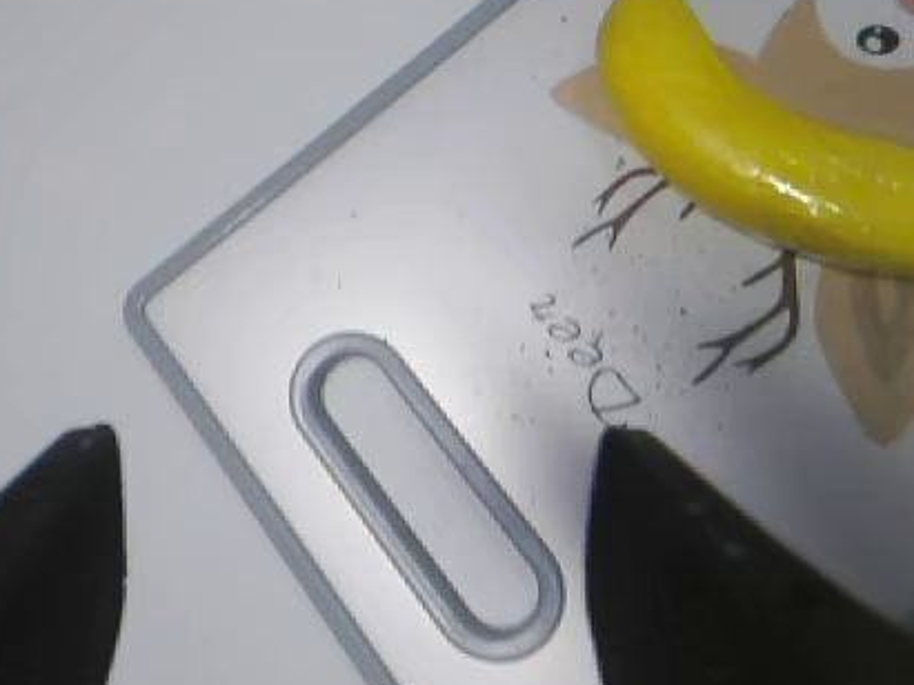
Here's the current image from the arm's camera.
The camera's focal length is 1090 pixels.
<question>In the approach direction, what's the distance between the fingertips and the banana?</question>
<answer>17.5 centimetres.</answer>
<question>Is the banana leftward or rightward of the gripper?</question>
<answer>Right.</answer>
